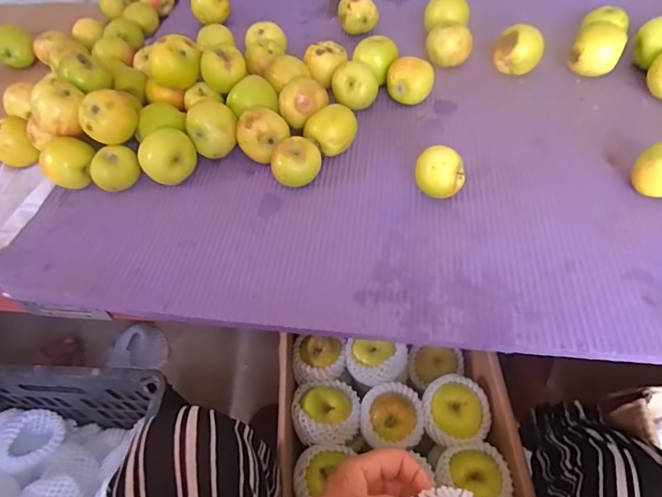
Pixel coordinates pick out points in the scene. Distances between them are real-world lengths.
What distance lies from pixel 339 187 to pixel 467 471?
0.36m

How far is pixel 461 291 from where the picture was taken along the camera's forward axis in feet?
1.42

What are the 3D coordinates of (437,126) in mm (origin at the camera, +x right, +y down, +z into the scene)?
(136, -155, 571)

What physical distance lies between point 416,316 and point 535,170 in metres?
0.24

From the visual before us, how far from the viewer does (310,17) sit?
0.76 m

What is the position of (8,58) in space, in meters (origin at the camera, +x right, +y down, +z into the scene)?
(-0.495, -0.292, 0.687)

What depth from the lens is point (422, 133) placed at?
0.56m

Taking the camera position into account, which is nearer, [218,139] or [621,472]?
[621,472]

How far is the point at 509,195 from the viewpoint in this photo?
500mm

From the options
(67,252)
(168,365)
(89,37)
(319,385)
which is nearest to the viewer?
(67,252)

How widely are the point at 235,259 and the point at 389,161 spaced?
8.58 inches

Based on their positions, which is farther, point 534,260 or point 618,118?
point 618,118

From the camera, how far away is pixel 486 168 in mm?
527

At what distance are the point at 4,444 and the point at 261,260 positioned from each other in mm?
462

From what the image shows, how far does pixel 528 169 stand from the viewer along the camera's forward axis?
519 mm

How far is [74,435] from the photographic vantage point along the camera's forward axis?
0.67 metres

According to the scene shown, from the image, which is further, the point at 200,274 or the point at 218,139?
the point at 218,139

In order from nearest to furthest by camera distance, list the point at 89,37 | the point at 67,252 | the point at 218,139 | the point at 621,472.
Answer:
the point at 621,472 < the point at 67,252 < the point at 218,139 < the point at 89,37

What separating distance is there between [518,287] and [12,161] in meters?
0.63

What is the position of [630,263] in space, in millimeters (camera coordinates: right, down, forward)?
(294, 15, 440)

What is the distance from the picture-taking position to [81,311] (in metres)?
0.49

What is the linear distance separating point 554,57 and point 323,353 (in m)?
0.53

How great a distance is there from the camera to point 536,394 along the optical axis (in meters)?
0.74
